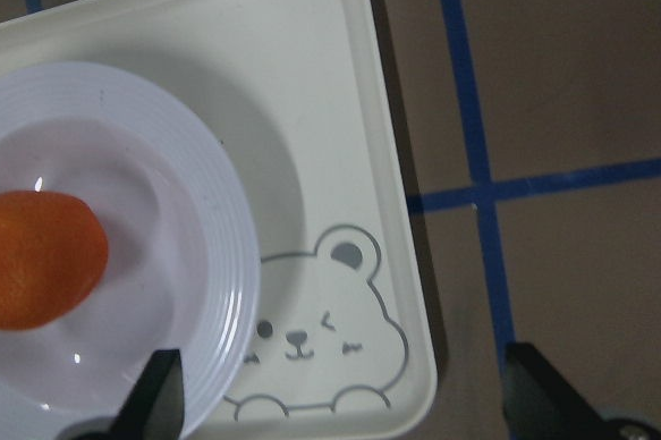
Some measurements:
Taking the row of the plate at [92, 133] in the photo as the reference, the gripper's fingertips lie below it.
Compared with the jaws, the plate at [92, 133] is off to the left.
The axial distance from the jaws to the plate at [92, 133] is 13 centimeters.
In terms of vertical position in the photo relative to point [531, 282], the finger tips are further down.
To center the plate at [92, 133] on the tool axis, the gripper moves 12 centimeters to the left and 6 centimeters up.
